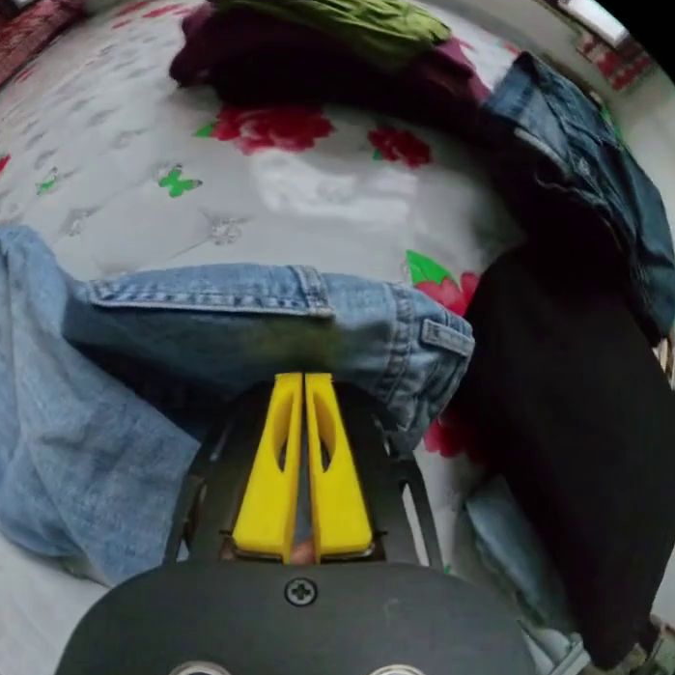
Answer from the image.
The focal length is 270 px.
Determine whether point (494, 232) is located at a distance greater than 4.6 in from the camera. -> Yep.
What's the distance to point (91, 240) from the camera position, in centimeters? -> Approximately 19.5 cm.
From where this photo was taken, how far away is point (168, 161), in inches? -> 8.8 in.
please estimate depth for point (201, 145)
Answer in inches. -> Its depth is about 9.2 in.
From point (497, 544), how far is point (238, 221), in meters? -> roughly 0.360 m
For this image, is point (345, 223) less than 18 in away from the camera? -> Yep.
